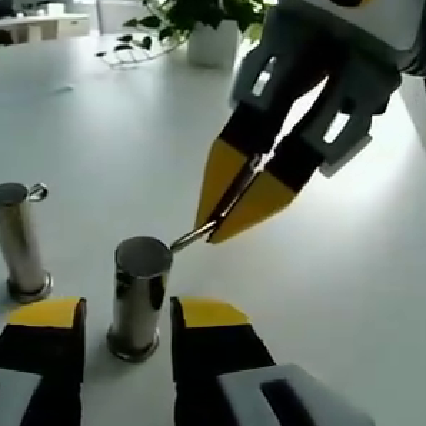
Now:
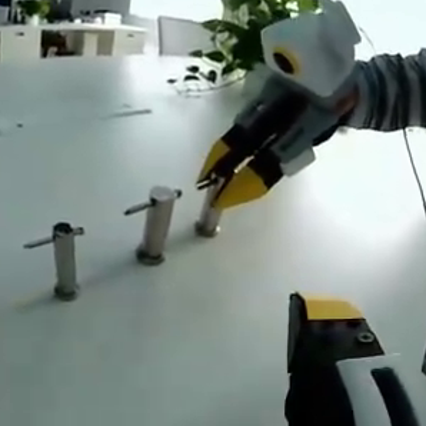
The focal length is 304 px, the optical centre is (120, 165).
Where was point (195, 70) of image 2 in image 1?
[127, 39]
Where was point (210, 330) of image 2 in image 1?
[123, 413]
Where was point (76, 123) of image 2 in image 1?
out of view
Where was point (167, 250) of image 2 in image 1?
[60, 276]
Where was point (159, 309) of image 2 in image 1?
hidden
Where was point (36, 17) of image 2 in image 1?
out of view
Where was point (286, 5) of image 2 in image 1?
out of view
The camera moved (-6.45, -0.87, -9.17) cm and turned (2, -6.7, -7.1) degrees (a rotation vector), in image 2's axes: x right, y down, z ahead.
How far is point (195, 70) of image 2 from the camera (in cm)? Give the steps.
Same point in image 1: (127, 39)
Lens distortion: too large to triangulate
Estimated depth ≈ 73.2 cm
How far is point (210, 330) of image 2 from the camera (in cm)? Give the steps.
Same point in image 1: (123, 413)
Lens distortion: too large to triangulate
Estimated depth ≈ 18.5 cm
